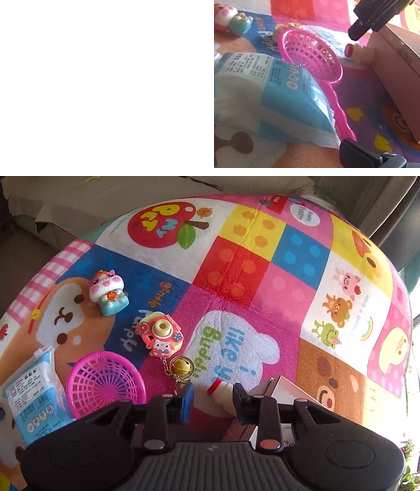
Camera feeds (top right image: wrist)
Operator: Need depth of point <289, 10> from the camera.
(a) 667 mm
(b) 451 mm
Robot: (b)
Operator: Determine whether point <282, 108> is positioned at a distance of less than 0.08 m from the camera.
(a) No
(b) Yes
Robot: (a)
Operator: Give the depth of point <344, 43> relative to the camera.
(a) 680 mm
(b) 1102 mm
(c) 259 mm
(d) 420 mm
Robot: (d)
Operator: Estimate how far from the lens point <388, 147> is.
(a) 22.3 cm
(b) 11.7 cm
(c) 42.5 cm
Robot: (a)
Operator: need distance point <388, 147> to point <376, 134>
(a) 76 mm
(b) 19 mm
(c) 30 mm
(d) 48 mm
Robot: (b)
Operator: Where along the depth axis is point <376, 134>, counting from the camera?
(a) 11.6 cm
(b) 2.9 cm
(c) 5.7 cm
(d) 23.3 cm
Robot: (d)
